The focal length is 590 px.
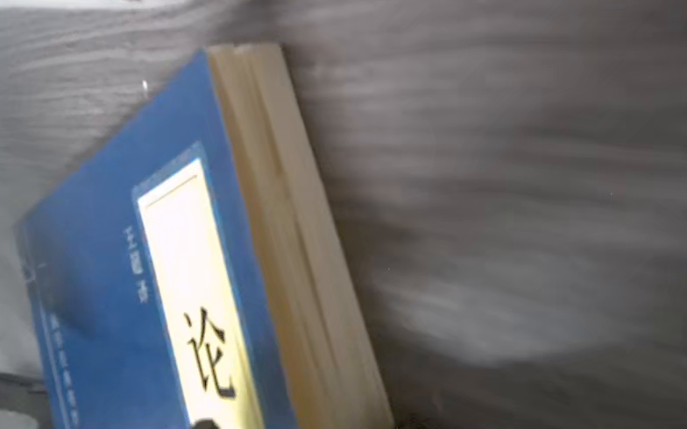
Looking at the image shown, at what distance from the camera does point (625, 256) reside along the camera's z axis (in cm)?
7.3

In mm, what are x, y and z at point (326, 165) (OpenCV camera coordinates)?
(-3, -9, 104)

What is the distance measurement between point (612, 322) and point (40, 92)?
7.09 inches

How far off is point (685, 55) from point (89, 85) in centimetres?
14.9

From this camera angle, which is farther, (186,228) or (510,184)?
(186,228)

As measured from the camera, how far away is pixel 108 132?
0.16 meters

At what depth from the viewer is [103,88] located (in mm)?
156

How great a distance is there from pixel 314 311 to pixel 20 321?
18.5 centimetres

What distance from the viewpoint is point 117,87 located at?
0.493 feet

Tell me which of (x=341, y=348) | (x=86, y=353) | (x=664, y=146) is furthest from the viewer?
(x=86, y=353)

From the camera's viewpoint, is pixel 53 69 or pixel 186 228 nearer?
pixel 186 228

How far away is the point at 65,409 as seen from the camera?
176mm

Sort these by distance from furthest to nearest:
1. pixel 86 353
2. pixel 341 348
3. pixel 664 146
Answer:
pixel 86 353, pixel 341 348, pixel 664 146

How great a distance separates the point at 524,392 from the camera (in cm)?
8.7

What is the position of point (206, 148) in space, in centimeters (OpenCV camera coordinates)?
(-2.4, -1.1, 10.1)

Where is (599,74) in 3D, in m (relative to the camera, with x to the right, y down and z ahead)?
(0.030, -0.016, 0.069)

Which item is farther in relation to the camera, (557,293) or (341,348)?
(341,348)

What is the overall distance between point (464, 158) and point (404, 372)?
1.42 inches

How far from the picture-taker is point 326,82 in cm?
10.0

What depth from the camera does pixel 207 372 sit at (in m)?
0.11

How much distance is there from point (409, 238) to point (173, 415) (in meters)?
0.06

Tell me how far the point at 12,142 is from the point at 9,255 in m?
0.05

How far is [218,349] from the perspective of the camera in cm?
10.7
